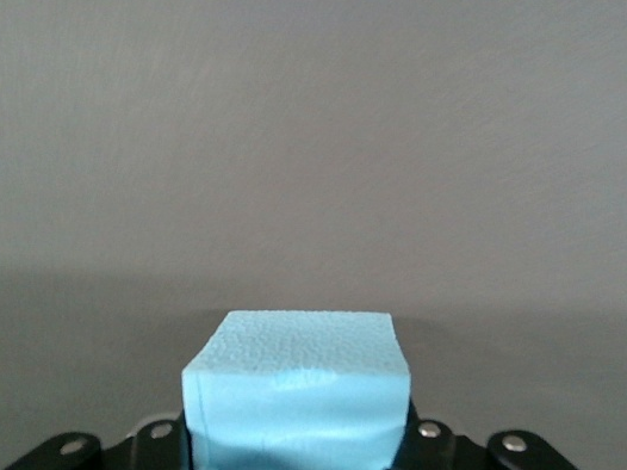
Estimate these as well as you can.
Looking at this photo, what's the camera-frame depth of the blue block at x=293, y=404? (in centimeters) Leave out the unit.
11.9
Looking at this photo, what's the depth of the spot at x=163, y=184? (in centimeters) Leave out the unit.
18.9
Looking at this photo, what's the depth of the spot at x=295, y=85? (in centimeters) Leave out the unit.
18.5
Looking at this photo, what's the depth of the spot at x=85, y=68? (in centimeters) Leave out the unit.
18.6
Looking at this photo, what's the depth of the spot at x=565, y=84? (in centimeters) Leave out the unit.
18.3
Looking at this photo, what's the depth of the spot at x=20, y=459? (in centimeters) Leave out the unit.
10.8
